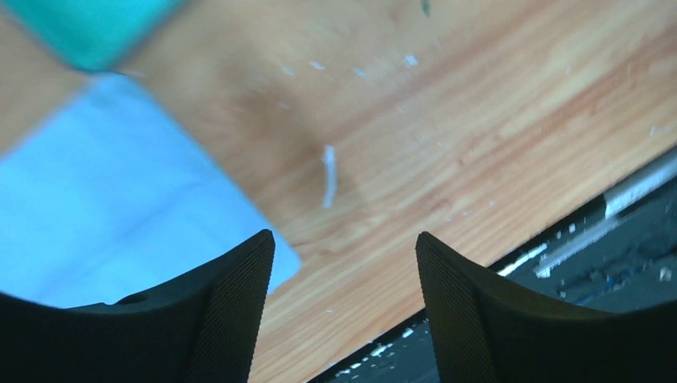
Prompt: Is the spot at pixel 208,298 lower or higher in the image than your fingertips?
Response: lower

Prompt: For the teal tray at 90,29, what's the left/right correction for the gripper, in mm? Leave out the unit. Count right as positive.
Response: -106

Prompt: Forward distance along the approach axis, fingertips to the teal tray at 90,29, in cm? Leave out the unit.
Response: 5.9

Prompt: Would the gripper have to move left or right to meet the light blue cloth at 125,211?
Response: left

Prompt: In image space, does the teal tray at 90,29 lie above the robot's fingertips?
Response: yes

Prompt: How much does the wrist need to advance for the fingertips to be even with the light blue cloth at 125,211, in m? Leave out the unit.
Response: 0.020

